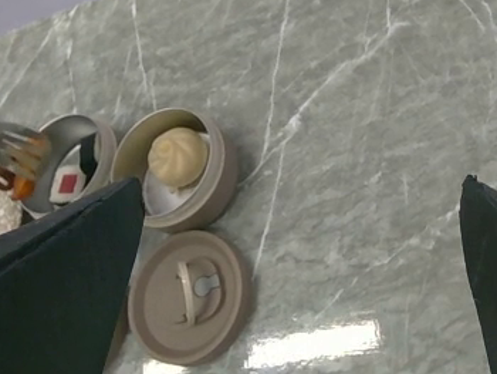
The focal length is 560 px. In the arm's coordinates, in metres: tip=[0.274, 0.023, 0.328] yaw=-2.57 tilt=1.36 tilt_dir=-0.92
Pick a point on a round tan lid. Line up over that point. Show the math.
Round tan lid: pixel (190, 290)
Going straight down, the gripper lands at: (464, 329)
Gap right in the image: about -0.216 m
Gap up in the image: about 0.033 m
Image right, in the arm's axes = (cos(yaw), sin(yaw)) = (cos(-2.57), sin(-2.57)) = (-0.841, -0.541)
Image up, in the arm's axes = (-sin(yaw), cos(yaw)) = (0.541, -0.841)
Move = gap right * image right + gap up * image up = -0.216 * (-0.841, -0.541) + 0.033 * (0.541, -0.841) = (0.200, 0.089) m
Target = tip + move = (0.274, 0.023) + (0.200, 0.089) = (0.474, 0.112) m
Length of the move = sqrt(0.200^2 + 0.089^2) = 0.219 m
Already lined up (within 0.02 m)? 0.219 >= 0.02, so no
